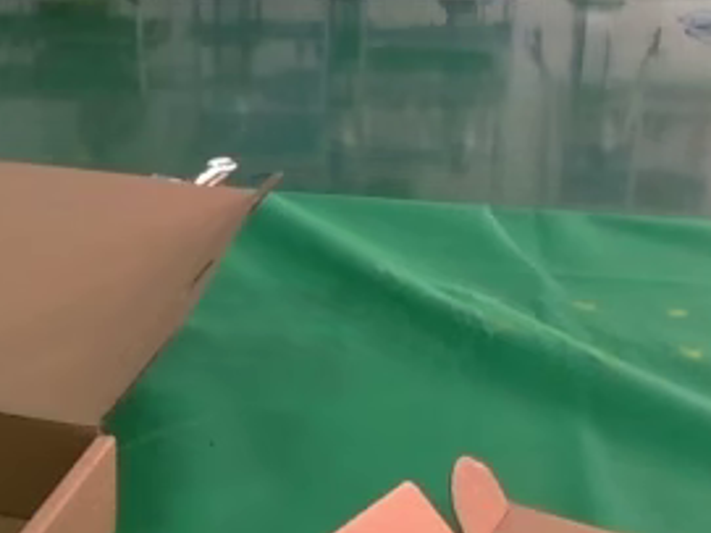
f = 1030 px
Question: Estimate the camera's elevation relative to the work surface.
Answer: approx. 29.7 cm

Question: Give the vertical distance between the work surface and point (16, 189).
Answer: approx. 6.8 cm

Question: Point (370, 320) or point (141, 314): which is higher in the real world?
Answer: point (141, 314)

